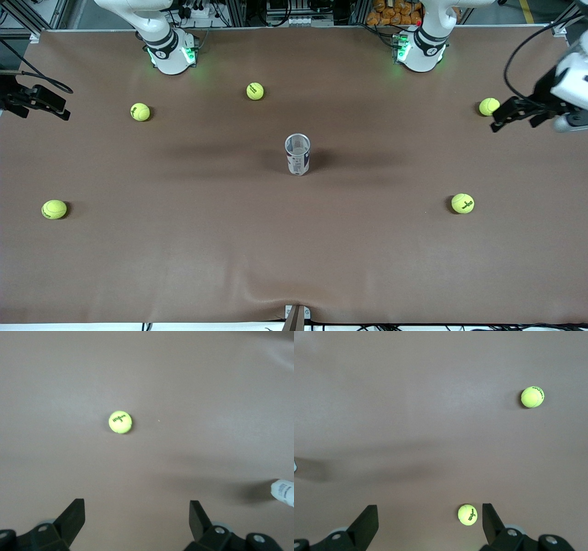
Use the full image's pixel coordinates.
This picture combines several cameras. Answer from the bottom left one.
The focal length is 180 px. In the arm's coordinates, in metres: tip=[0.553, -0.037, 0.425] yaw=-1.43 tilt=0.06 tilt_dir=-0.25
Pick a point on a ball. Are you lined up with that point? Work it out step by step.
Ball: at (120, 421)
Going straight down, the gripper lands at: (143, 457)
Gap right in the image ~ -0.063 m
Gap up in the image ~ 0.113 m
Image right, in the arm's axes = (cos(yaw), sin(yaw)) = (cos(-1.43), sin(-1.43)) = (0.140, -0.990)
Image up, in the arm's axes = (-sin(yaw), cos(yaw)) = (0.990, 0.140)
Move = gap right * image right + gap up * image up = -0.063 * (0.140, -0.990) + 0.113 * (0.990, 0.140) = (0.103, 0.078) m
New position = tip + move = (0.553, -0.037) + (0.103, 0.078) = (0.656, 0.041) m
Length of the move = sqrt(0.103**2 + 0.078**2) = 0.129 m
Lined up (within 0.02 m)? 0.129 >= 0.02, so no
